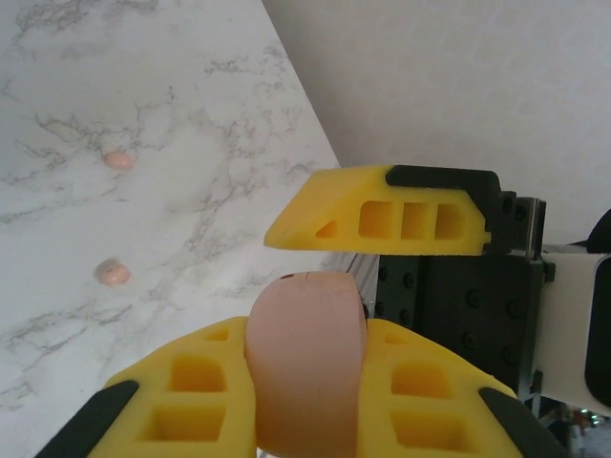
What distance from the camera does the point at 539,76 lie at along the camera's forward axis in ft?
1.787

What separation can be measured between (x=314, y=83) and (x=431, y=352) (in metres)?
0.684

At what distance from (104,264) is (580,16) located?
64.4 cm

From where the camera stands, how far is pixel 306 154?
59.9 centimetres

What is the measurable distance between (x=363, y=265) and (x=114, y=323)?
456mm

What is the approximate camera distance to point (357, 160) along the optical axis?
0.746 meters

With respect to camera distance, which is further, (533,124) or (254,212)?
(533,124)

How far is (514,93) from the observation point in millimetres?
569

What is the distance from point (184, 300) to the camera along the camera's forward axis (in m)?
0.369

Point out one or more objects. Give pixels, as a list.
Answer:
- pinkish-orange pebble-like charging case [308,363]

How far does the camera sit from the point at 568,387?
0.392 ft

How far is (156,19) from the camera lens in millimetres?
407

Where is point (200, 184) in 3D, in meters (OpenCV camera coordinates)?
(-0.113, -0.049, 0.413)

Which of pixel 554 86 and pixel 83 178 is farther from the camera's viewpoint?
pixel 554 86

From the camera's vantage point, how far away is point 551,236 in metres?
0.667

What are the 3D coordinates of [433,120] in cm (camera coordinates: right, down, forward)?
(22.6, -18.6, 64.1)

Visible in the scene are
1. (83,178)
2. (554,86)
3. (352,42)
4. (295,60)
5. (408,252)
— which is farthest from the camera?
(295,60)

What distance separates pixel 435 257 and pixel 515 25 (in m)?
0.537
